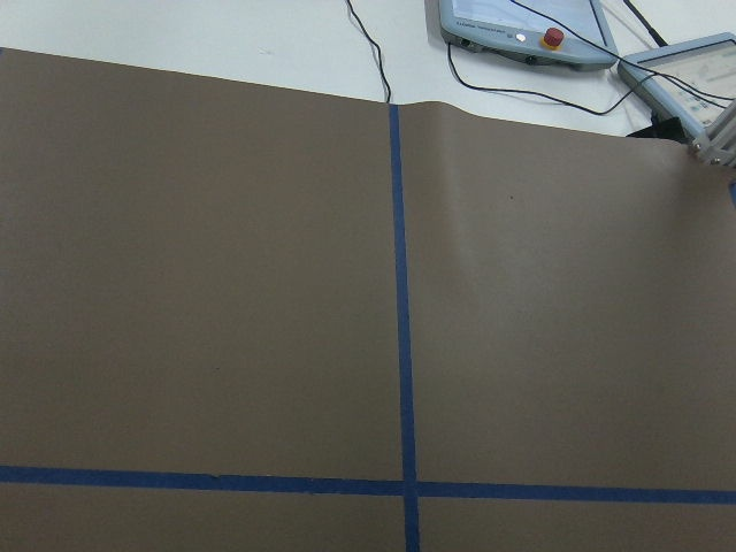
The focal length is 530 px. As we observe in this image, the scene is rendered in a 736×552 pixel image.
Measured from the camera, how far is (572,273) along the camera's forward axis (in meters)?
0.50

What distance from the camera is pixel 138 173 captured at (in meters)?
0.47

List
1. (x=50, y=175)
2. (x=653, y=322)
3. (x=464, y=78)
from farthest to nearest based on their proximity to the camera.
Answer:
1. (x=464, y=78)
2. (x=653, y=322)
3. (x=50, y=175)

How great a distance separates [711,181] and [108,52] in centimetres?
75.9

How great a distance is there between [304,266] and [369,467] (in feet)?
0.56

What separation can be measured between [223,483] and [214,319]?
12.3 centimetres

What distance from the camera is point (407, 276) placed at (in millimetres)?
468

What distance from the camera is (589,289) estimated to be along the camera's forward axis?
498 mm

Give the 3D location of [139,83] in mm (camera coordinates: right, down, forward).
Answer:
(-227, -195, 531)

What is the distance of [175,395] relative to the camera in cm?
37.9

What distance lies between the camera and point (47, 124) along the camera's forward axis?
48.3 centimetres

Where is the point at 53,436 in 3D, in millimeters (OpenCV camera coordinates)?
(-207, 103, 350)

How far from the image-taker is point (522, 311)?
47.1cm

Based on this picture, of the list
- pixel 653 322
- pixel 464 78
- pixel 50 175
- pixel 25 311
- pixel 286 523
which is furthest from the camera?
pixel 464 78

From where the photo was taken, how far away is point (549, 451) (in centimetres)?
40.7

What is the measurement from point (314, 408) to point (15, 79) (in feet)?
1.40

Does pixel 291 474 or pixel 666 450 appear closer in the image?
pixel 291 474

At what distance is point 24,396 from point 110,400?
0.182 feet

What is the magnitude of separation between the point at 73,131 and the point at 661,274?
572 mm

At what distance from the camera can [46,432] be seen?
35.0cm

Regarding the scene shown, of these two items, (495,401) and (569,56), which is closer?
(495,401)

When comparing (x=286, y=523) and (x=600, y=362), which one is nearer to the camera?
(x=286, y=523)

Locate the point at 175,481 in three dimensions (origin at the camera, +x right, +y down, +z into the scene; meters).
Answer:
(-0.126, 0.132, 0.349)
